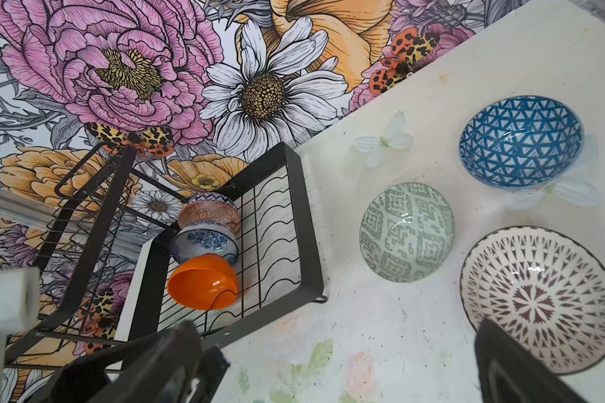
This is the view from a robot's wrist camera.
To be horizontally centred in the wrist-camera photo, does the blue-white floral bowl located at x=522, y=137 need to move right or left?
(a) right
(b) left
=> b
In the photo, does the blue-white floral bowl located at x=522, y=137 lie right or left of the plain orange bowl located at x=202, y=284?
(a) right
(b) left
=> a
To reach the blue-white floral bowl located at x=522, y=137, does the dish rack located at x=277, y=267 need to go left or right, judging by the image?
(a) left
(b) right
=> b
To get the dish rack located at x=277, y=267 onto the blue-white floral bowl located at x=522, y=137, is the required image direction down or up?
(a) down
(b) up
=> b
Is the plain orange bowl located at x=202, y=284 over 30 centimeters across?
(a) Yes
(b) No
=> b
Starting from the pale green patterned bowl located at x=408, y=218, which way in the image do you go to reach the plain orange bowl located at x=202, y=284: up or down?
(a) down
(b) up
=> a
